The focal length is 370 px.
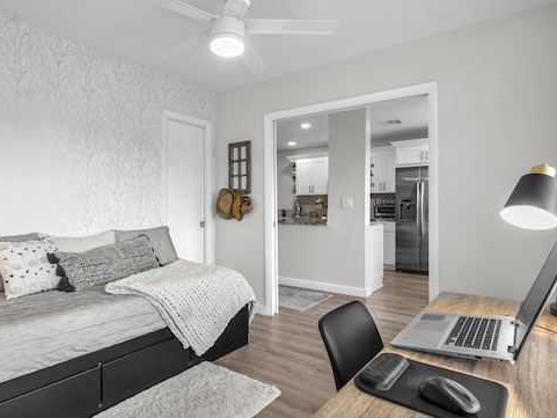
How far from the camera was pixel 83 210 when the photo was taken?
2982 millimetres

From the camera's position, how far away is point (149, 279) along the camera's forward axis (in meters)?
2.52

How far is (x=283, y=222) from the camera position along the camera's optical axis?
5.52 m

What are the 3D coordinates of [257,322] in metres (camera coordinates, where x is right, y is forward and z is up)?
(-0.22, 3.70, -1.15)

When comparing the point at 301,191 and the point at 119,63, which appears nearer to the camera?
the point at 119,63

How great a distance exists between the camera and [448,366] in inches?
42.4

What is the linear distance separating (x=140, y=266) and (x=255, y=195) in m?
1.61

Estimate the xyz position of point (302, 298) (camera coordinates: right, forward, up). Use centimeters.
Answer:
(29, 465, -112)

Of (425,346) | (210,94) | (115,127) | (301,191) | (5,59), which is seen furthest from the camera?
(301,191)

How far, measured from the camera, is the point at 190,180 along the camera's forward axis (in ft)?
13.3

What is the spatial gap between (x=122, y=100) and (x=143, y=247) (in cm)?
142

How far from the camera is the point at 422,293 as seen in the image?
504 centimetres

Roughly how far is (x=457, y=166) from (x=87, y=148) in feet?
9.88

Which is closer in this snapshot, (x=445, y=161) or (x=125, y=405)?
(x=125, y=405)

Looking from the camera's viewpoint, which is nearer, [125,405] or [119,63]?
[125,405]

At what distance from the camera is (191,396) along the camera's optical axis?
2.22 meters

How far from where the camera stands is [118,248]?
2.78 m

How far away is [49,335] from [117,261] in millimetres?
945

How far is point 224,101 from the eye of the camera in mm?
4259

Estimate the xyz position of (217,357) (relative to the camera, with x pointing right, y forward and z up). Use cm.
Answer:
(-48, 279, -114)

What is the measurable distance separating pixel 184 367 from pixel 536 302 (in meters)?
2.14

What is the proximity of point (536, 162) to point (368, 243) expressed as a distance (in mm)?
2390

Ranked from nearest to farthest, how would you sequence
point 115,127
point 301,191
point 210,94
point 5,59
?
point 5,59 → point 115,127 → point 210,94 → point 301,191
